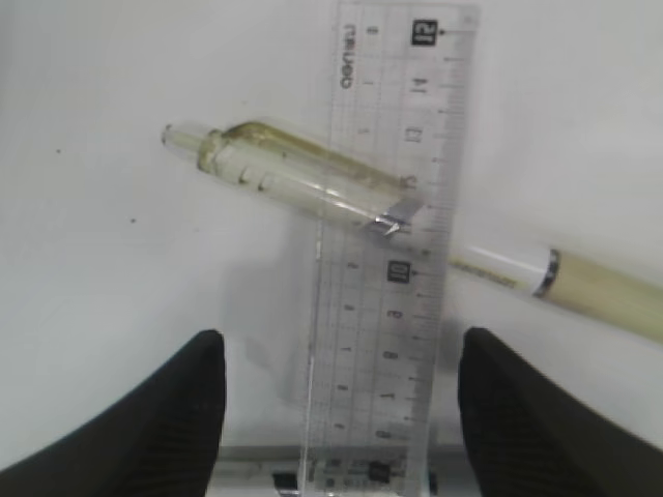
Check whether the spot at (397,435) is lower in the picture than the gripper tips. yes
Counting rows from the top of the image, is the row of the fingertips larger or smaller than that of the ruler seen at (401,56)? larger
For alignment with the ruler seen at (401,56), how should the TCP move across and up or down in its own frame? right by 0.013 metres, then up by 0.068 metres
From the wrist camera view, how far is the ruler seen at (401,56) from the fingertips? 0.073 metres
